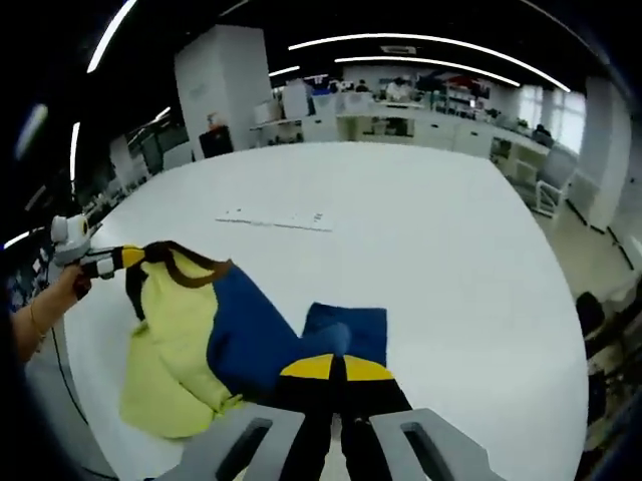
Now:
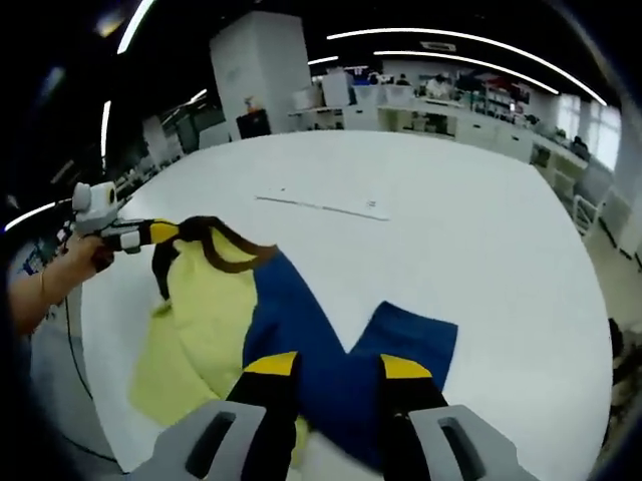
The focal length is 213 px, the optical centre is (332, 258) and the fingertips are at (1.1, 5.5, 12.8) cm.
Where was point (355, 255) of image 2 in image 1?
[300, 264]
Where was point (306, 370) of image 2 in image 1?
[263, 369]
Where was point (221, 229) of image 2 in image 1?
[180, 250]
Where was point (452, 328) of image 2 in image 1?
[381, 312]
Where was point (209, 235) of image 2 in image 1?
[171, 256]
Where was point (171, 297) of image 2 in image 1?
[146, 317]
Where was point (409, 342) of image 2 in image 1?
[342, 332]
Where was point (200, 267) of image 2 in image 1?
[165, 285]
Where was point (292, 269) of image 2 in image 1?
[247, 279]
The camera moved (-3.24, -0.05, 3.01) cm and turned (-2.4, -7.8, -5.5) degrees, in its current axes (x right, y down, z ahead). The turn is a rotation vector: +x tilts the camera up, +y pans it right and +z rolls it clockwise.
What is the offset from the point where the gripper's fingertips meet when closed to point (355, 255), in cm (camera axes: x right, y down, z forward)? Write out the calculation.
In image 1: (300, 264)
Lens distortion: small
Corrected for the turn = (300, 264) rotated by (2.4, 7.8, 5.5) degrees = (329, 253)
Parallax in x = 329 - 355 = -26 px
Pixels from centre = 329 - 332 = -3 px
Depth = (focal length * move right - pixels from centre * move ahead) / parallax = (213 * (-3.24) - (-3) * 3.01) / (-26) = (-690.12 - (-9.03)) / (-26) = -681.09 / (-26) = 26.2 cm
Right of the camera = (x - centre x) * depth / focal length = (355 - 332) * 26.2 / 213 = 2.8 cm
Down from the camera = (y - centre y) * depth / focal length = (255 - 258) * 26.2 / 213 = -0.4 cm
Offset = (right, down, depth) - fingertips = (2.8, -0.4, 26.2) - (1.1, 5.5, 12.8) = (1.7, -5.9, 13.4) cm
Would closing now pinch that exact spot? no
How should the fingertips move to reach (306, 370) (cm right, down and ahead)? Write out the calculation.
In image 1: (263, 369)
Lens distortion: too large to triangulate
Depth ~ 16.1 cm
Right of the camera ~ -2.2 cm
Down from the camera ~ 9.4 cm
Offset = (right, down, depth) - fingertips = (-2.2, 9.4, 16.1) - (1.1, 5.5, 12.8) = (-3.3, 3.9, 3.3) cm
Would closing now pinch that exact spot? no
